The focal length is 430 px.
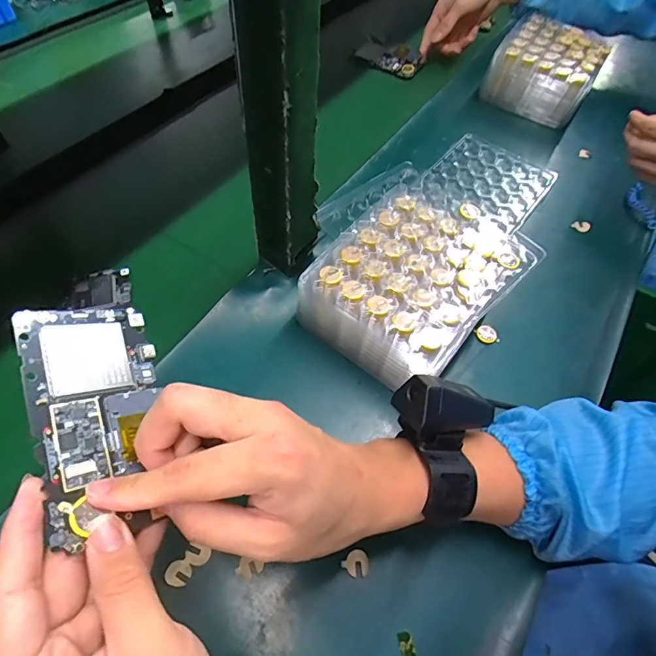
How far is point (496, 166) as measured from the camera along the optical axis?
0.58m

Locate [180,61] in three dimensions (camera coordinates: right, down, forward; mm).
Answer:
(-309, -558, 899)

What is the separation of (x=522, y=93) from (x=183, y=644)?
2.428 feet

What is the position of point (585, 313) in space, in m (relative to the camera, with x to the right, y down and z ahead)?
(0.279, -0.016, 0.466)

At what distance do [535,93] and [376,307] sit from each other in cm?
48.6

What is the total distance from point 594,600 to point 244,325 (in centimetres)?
44.7

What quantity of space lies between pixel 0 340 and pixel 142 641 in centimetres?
55.1

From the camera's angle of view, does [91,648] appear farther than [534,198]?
No

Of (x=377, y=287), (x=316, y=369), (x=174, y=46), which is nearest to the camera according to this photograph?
(x=377, y=287)

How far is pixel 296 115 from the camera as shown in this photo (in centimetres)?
31.3

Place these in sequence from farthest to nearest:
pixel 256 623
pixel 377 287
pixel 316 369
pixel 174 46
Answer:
pixel 174 46, pixel 316 369, pixel 377 287, pixel 256 623

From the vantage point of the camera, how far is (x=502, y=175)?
56.8 centimetres

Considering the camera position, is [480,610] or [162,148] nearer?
[480,610]

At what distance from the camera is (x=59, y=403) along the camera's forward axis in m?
0.22

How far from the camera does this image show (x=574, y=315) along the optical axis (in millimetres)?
460

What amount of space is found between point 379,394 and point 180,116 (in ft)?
1.83

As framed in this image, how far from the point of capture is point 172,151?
0.71 meters

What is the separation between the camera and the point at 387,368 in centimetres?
37.0

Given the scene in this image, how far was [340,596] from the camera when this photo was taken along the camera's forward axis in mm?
306

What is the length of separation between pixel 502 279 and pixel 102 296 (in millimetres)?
386

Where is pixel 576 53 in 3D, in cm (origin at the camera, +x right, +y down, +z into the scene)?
(36.0, -39.8, 62.3)

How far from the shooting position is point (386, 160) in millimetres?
579

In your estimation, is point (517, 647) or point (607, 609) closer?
point (517, 647)
